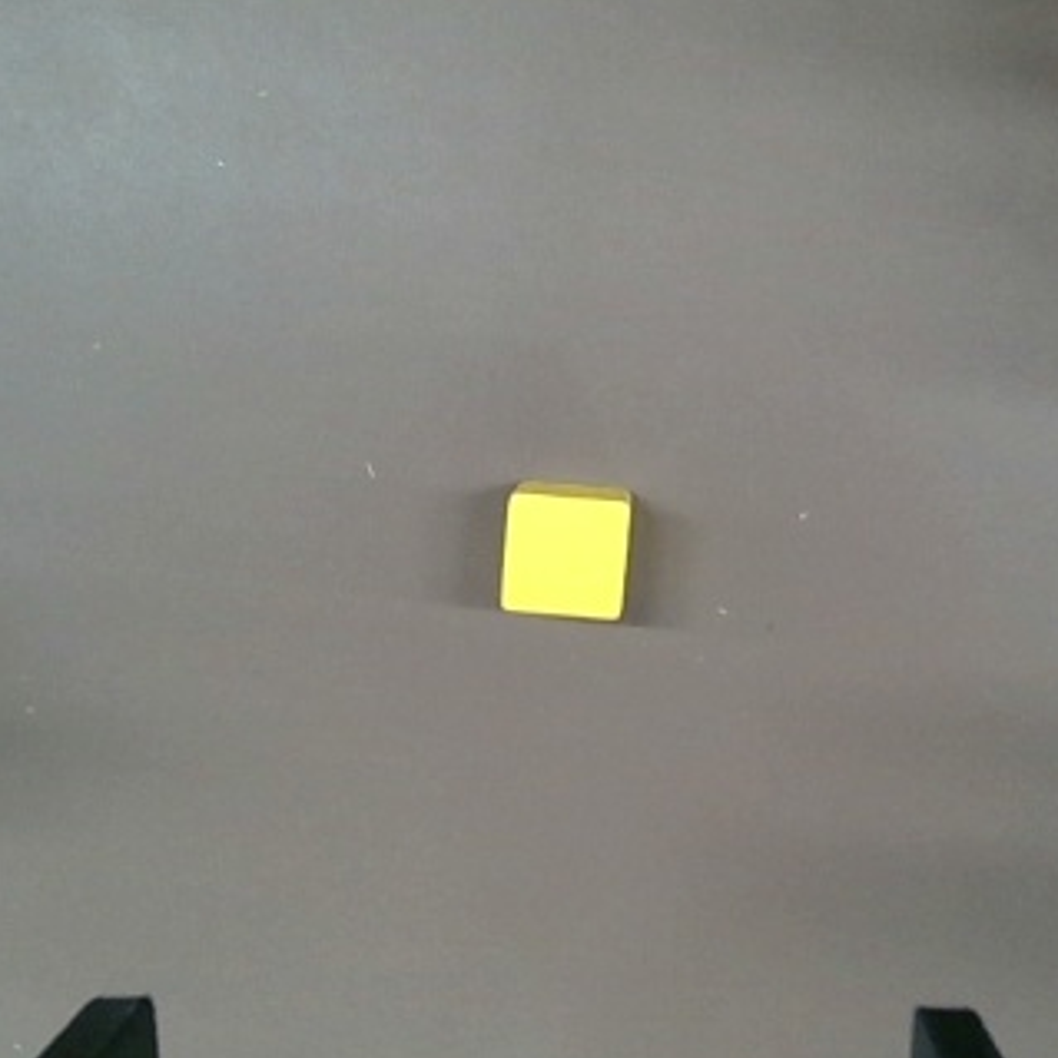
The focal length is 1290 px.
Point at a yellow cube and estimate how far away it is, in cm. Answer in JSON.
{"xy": [568, 532], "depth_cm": 52.7}
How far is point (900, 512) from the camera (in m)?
0.568
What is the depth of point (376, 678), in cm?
58.4
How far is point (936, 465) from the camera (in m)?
0.565
